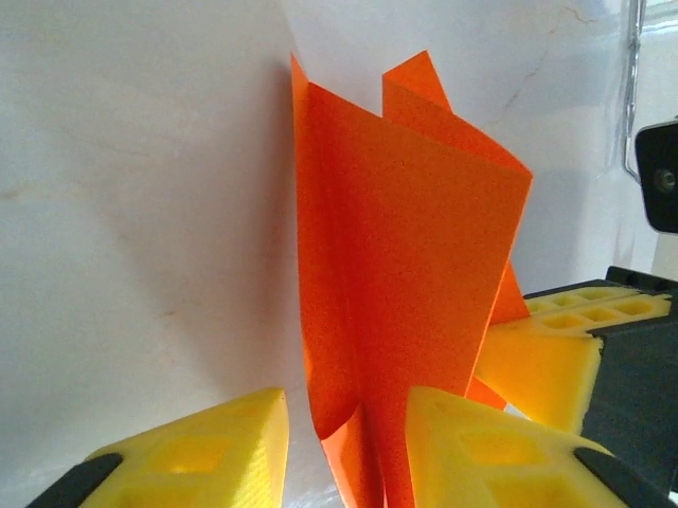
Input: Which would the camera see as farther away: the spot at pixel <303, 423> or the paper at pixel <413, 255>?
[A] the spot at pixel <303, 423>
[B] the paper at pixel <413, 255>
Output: [A] the spot at pixel <303, 423>
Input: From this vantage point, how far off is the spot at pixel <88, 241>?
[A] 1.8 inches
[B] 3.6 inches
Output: [B] 3.6 inches
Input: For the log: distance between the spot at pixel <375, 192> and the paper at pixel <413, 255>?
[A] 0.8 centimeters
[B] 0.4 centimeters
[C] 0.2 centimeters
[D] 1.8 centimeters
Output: [D] 1.8 centimeters
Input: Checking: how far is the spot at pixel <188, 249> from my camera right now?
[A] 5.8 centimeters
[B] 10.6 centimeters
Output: [B] 10.6 centimeters
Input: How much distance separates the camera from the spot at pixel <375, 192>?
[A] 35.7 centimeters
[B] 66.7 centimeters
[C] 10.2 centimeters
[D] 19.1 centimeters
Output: [C] 10.2 centimeters
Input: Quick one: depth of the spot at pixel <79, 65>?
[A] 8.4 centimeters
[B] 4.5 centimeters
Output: [A] 8.4 centimeters
